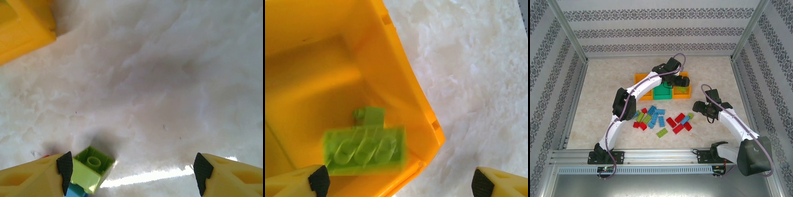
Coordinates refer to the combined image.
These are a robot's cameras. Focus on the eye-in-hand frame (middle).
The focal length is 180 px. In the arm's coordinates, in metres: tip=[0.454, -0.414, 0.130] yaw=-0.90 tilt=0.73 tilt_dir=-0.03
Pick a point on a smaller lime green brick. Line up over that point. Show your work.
Smaller lime green brick: at (369, 115)
Where the gripper would land: (372, 161)
Offset right in the picture ≈ 0.010 m
Offset up in the picture ≈ 0.035 m
Picture right, in the arm's axes = (cos(yaw), sin(yaw)) = (cos(-0.90), sin(-0.90)) = (0.622, -0.783)
Picture up, in the arm's axes = (-sin(yaw), cos(yaw)) = (0.783, 0.622)
Move = offset right · picture right + offset up · picture up = 0.010 · (0.622, -0.783) + 0.035 · (0.783, 0.622) = (0.034, 0.014) m
Goal = tip + move = (0.454, -0.414) + (0.034, 0.014) = (0.488, -0.400) m
Length of the move = √(0.034² + 0.014²) = 0.037 m
Lined up to begin with (within 0.02 m)? 0.037 ≥ 0.02, so no
